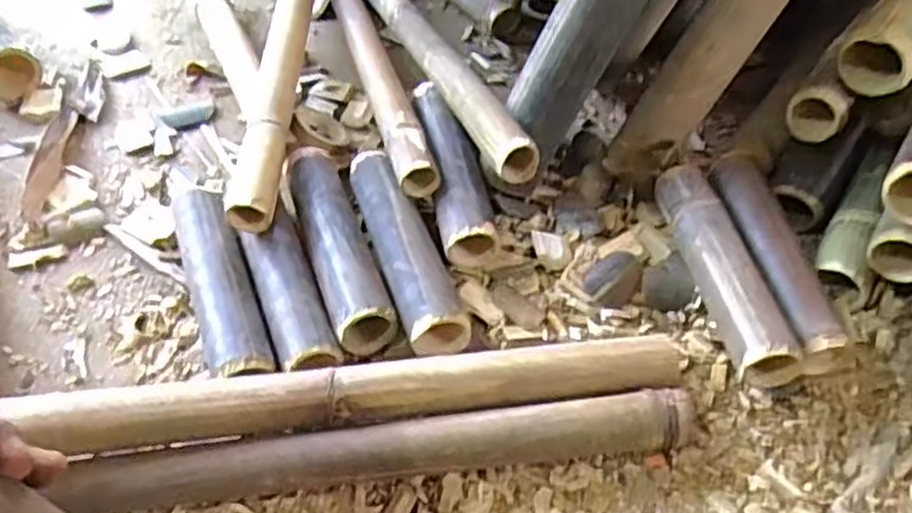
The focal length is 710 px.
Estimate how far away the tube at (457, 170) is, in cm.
82.3
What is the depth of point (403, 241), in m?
0.71
